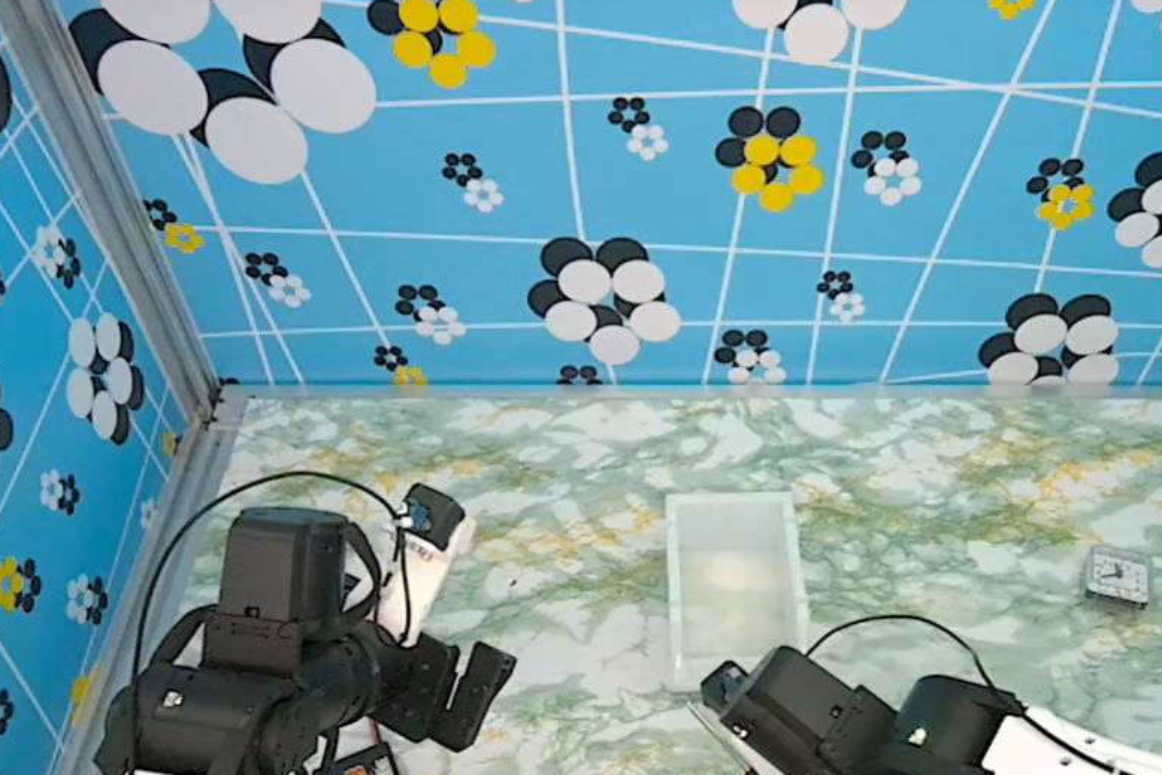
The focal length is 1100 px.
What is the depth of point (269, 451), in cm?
117.5
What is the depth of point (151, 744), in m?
0.499
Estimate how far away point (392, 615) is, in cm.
67.9
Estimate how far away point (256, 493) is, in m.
1.142
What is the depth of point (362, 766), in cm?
92.0
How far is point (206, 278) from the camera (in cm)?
114.6
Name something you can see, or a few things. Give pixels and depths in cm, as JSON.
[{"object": "small silver square object", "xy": [1117, 575], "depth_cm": 104.2}]
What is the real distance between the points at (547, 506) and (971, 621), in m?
0.433
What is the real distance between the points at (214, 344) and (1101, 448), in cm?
97.7
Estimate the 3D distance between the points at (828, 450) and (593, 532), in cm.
27.0
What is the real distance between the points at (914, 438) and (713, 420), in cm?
21.9
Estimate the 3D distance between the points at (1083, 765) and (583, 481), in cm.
70.1
